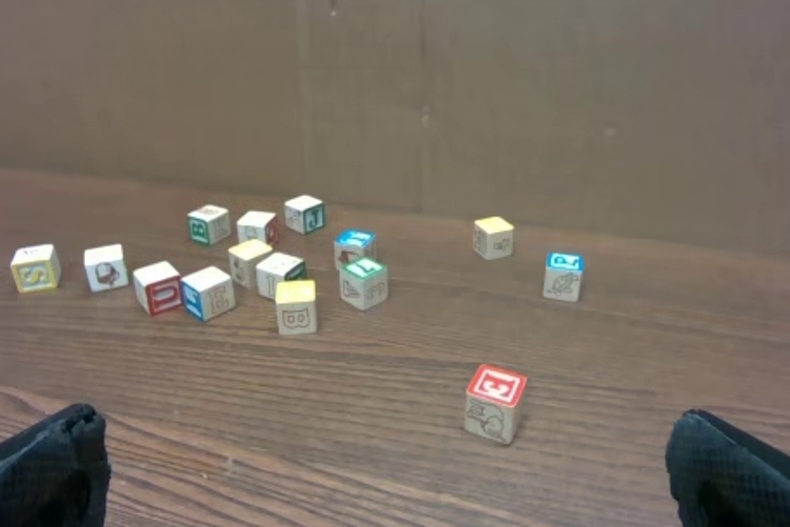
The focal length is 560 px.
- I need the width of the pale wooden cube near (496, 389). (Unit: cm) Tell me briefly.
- The estimated width of the pale wooden cube near (496, 389) is 3.0cm.
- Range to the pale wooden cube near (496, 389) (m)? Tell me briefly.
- The distance between the lens and the pale wooden cube near (496, 389) is 0.333m.
